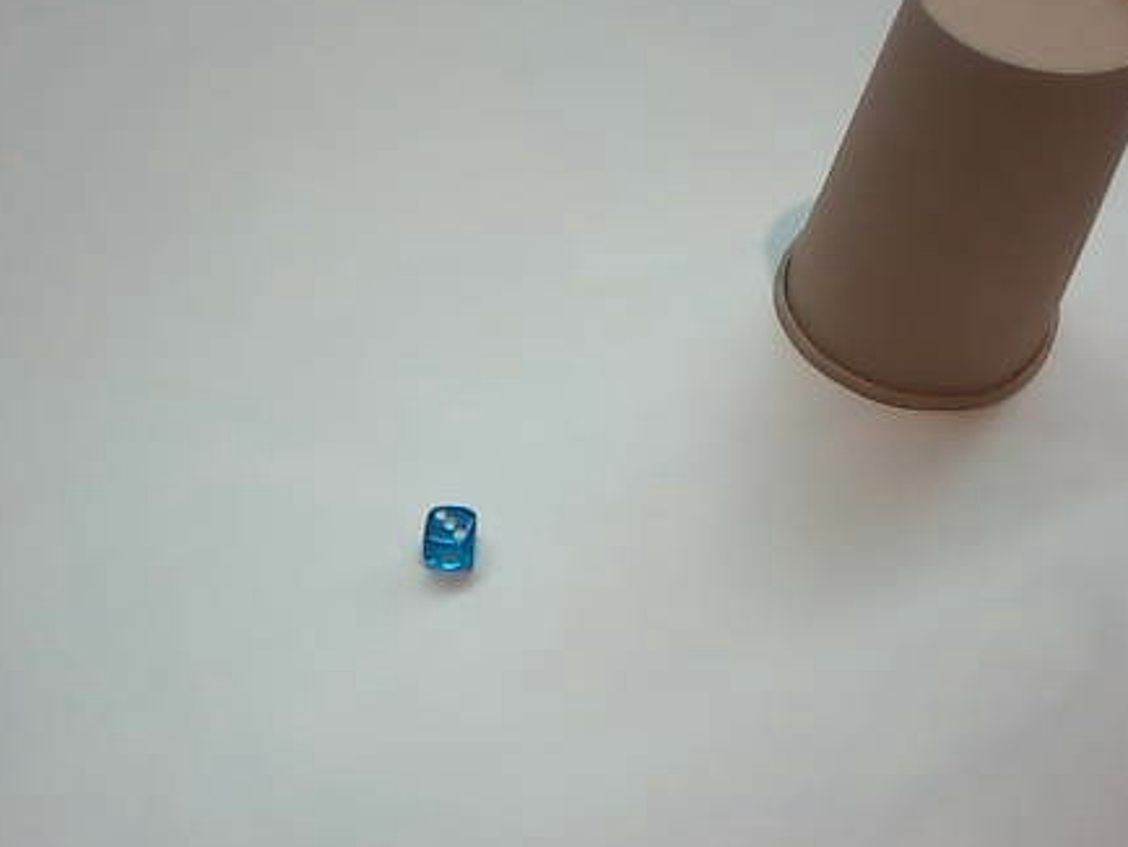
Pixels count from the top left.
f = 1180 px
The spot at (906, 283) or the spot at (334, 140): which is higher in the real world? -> the spot at (906, 283)
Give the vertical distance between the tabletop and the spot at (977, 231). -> 5.3 centimeters
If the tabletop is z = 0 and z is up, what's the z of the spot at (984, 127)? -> 7.8 centimeters
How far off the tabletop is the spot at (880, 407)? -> 0.0 centimeters
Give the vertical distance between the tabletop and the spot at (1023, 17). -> 9.1 centimeters
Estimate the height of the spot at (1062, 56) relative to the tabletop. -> 9.1 centimeters
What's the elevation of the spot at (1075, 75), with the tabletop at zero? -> 9.1 centimeters
